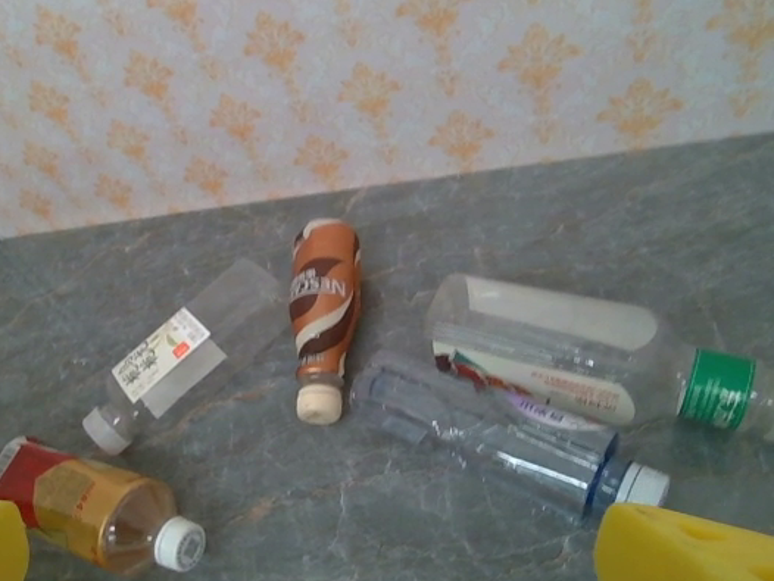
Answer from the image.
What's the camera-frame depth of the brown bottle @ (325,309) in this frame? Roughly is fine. 43cm
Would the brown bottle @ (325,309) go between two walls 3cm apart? No
